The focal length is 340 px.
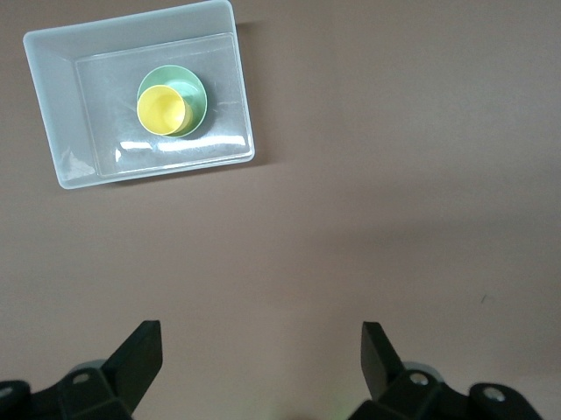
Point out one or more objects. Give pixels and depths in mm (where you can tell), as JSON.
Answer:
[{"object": "mint-green bowl", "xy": [195, 92], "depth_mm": 611}, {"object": "yellow cup", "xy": [159, 108], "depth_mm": 559}, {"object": "clear box", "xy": [61, 115]}]

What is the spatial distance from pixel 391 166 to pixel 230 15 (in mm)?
370

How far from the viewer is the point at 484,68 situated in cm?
59.8

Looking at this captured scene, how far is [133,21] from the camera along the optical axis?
0.516 metres

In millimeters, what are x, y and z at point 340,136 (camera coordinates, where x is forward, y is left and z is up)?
(620, -105, 141)

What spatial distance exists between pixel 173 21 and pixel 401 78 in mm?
396

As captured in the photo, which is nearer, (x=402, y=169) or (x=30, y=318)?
(x=402, y=169)

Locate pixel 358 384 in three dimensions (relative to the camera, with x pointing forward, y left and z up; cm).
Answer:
(69.5, -15.6, -35.2)

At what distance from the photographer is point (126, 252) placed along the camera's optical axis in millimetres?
659

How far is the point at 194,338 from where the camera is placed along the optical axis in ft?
2.244

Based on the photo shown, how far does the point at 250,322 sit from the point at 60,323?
15.22 inches

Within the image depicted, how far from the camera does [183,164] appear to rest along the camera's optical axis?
24.93 inches

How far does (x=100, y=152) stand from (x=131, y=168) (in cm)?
6.3

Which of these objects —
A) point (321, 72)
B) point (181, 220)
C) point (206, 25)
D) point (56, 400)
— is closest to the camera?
point (56, 400)

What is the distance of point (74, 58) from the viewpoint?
599 mm

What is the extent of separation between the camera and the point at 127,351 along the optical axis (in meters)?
0.122

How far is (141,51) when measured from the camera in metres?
0.602

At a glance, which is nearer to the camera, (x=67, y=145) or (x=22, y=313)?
(x=67, y=145)
